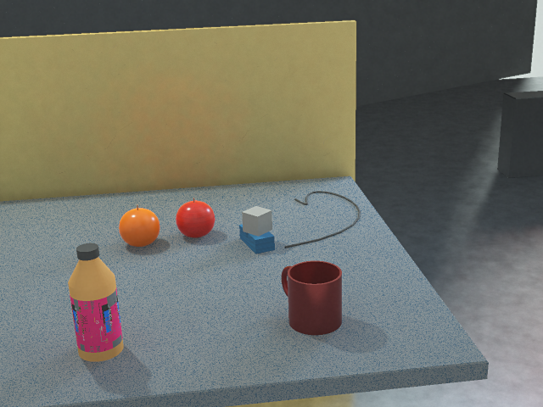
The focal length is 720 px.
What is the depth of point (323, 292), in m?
1.038
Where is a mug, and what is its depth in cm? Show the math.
Location: (313, 300)
Opposite edges: (311, 261), (311, 334)
Size in pixels = 334 - 261 = 73 px
Physical size ≈ 11.4 cm
Depth = focal length · physical size / size in pixels = 720 · 11.4 / 73 = 112.4 cm
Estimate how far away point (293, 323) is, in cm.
107.4
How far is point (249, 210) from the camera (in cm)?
135.9
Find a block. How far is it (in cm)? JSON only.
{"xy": [258, 242], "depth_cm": 133.2}
